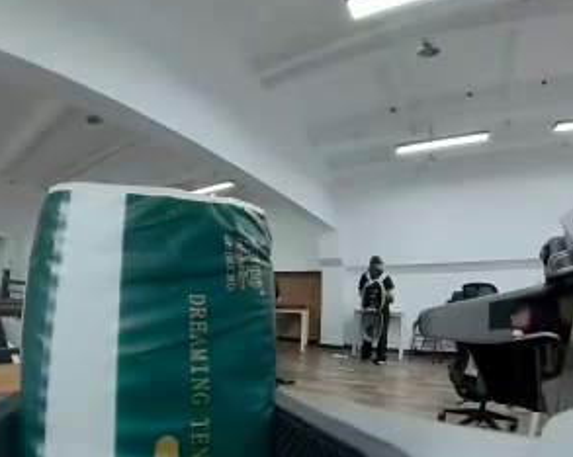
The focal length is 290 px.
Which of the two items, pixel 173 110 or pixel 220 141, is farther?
pixel 220 141

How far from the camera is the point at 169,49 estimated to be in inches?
75.68

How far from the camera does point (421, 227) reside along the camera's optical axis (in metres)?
5.224

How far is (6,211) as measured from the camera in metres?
4.105

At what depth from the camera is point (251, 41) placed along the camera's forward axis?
297.1 centimetres

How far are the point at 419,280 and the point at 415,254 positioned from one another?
1.324ft

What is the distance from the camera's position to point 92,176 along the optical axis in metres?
4.962

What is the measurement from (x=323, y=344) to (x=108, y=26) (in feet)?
17.439

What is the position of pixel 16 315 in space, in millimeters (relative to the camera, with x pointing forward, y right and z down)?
(824, -1063, 366)

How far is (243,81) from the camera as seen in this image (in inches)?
115.69

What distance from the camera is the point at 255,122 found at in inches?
119.63

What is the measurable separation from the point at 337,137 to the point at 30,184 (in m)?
6.084

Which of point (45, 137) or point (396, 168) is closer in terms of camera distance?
point (45, 137)

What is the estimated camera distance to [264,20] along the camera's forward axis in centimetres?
273.0

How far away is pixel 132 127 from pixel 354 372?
12.878 feet

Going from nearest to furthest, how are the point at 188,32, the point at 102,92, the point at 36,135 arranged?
the point at 102,92 → the point at 188,32 → the point at 36,135

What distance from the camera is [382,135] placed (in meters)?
4.598

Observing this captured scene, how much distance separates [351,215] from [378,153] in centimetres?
114.4

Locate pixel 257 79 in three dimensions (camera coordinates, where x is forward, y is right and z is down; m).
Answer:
(3.265, -0.231, -1.681)

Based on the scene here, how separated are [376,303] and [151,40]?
173.59 inches

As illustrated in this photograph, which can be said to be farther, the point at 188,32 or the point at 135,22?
the point at 188,32

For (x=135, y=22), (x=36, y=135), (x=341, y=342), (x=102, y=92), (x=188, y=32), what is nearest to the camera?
(x=102, y=92)

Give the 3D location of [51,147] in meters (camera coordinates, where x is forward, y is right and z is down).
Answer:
(3.871, -3.820, -1.536)
